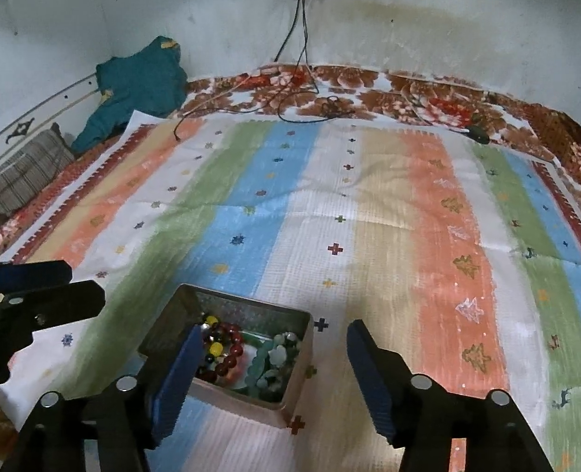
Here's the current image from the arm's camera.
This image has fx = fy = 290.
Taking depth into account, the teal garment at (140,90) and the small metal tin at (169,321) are ninety-five centimetres apart.
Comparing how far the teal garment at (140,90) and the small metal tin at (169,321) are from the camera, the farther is the teal garment.
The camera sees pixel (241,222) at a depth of forty-four centimetres.
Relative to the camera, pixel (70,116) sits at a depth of eighty-three centimetres.
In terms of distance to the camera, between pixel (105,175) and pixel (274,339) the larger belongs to pixel (105,175).
